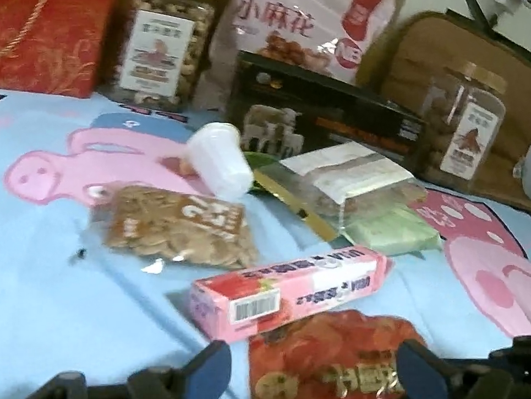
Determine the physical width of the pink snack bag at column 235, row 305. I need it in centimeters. Something like 2.9 centimeters.
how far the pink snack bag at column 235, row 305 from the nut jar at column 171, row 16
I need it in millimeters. I'd say 346 millimeters.
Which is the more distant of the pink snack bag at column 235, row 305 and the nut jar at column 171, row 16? The nut jar lies farther out.
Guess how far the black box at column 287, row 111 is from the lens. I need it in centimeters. That's 35.7 centimeters.
